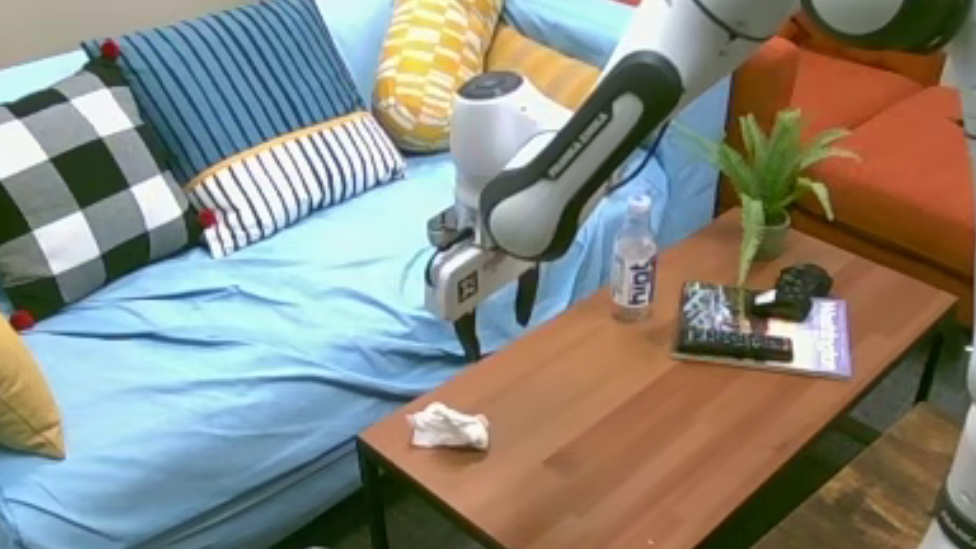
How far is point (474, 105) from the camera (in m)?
0.996
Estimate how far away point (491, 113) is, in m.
0.995
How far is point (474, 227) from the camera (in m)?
1.084
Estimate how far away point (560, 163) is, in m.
0.902
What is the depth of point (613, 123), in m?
0.867
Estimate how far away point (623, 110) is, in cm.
85.9
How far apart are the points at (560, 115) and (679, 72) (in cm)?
19.6
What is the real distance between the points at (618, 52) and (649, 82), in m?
0.043
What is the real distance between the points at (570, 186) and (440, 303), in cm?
25.3
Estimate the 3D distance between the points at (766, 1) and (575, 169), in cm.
21.5
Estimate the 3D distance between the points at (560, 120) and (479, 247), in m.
0.176
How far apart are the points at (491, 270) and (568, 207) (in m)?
0.233
